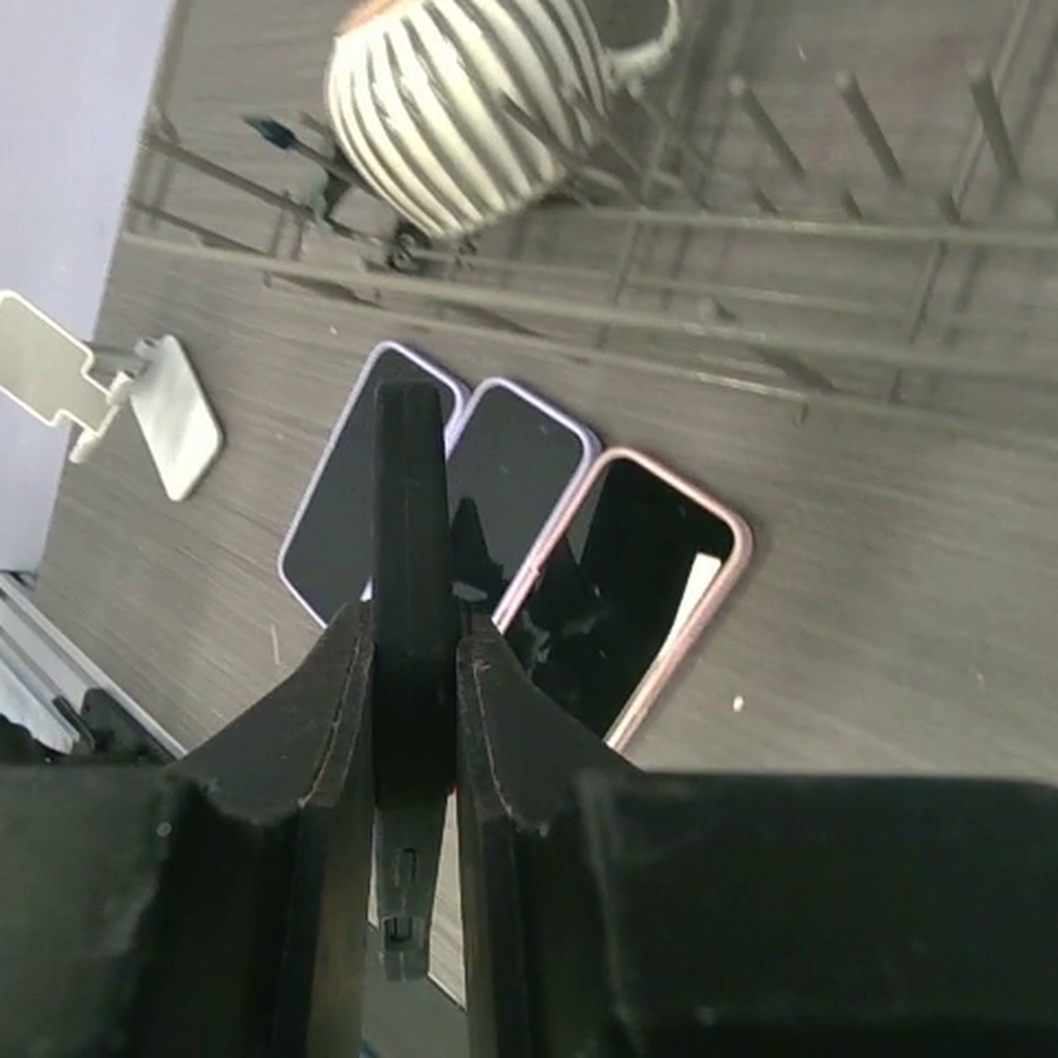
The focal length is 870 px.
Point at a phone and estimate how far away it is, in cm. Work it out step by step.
Pixel: (642, 556)
Edges: (544, 540), (693, 642)
Apparent size = √((693 - 544)² + (642 - 540)²) = 181 px
Real size ≈ 7.7 cm
Depth = focal length × real size / apparent size = 870 × 7.7 / 181 = 37.0 cm
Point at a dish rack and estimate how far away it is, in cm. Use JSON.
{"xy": [887, 232], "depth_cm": 29.7}
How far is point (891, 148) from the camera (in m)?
0.304
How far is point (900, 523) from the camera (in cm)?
29.4
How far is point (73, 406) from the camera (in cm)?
53.9
